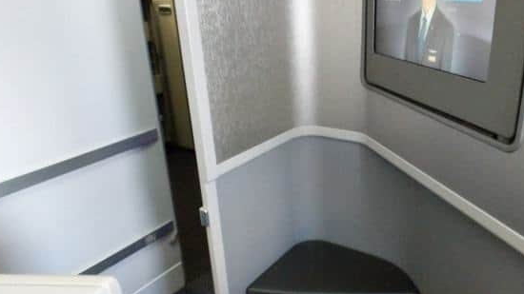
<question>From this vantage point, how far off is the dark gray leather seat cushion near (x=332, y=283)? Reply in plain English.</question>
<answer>1117 millimetres, roughly.</answer>
